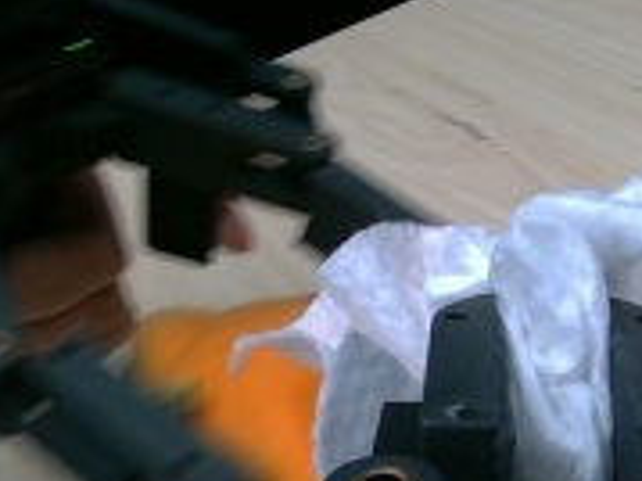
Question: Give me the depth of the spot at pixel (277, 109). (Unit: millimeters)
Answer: 187 millimeters

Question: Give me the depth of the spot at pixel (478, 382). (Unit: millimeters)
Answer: 75 millimeters

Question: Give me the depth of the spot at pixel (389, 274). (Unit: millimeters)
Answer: 113 millimeters

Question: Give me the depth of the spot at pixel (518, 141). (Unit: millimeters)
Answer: 377 millimeters

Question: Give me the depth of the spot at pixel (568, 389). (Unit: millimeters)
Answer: 82 millimeters

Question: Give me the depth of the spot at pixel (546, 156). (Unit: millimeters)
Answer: 360 millimeters

